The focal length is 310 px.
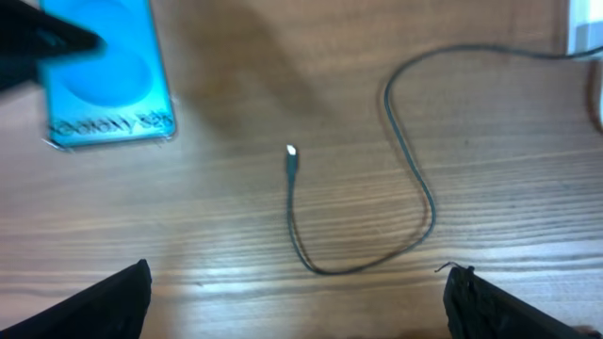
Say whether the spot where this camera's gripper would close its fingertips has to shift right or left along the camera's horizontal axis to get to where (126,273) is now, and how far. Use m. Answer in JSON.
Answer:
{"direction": "left", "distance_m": 0.047}

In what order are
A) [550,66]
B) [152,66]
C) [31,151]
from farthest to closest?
[31,151] → [550,66] → [152,66]

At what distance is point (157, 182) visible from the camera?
0.38 meters

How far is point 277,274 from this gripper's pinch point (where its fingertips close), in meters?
0.32

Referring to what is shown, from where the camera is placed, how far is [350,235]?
1.222 ft

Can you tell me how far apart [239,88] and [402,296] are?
32.3 cm

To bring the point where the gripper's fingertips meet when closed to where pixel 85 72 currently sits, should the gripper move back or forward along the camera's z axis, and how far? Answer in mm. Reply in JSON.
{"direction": "forward", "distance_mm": 99}

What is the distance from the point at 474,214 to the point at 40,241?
0.57 meters

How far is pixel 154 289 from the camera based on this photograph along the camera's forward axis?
1.362ft

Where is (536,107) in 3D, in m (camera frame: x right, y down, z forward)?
(0.255, -0.065, 0.324)

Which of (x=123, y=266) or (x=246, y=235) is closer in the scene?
(x=246, y=235)

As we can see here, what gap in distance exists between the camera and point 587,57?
0.999 ft

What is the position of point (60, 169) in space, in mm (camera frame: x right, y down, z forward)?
(-310, 0, 395)

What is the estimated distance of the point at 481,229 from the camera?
1.164 feet

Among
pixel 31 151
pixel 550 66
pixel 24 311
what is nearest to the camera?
pixel 550 66

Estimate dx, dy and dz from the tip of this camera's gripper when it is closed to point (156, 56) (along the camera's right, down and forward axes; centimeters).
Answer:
(-9.4, -11.0, 10.9)

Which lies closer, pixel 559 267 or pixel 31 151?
pixel 559 267

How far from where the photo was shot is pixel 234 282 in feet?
1.32

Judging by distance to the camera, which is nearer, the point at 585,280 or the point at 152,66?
the point at 152,66

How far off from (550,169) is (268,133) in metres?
0.32

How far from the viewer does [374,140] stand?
34.8 centimetres

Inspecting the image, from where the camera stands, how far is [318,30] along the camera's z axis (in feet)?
1.09

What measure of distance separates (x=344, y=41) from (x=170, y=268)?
1.176ft

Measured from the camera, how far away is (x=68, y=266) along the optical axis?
1.384ft

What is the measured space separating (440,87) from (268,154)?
206 millimetres

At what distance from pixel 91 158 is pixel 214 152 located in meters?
0.16

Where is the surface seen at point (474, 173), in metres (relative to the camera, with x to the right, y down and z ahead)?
(0.199, 0.006, 0.344)
